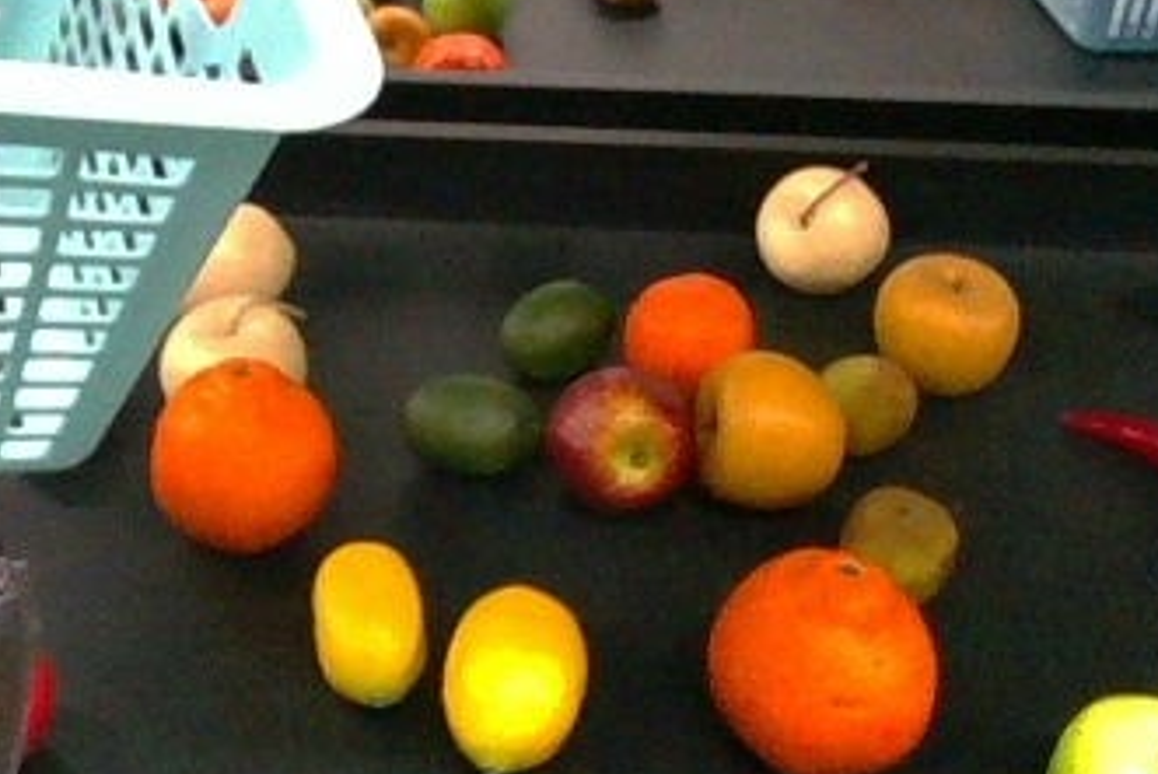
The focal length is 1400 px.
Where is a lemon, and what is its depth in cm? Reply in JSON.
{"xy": [519, 677], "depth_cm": 61.0}
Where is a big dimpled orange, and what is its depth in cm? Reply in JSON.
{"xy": [827, 663], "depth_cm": 58.3}
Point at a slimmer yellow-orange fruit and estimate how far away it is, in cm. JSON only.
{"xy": [365, 625], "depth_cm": 64.4}
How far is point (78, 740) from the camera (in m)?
0.642
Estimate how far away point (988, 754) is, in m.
0.629
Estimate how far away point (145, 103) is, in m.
0.320
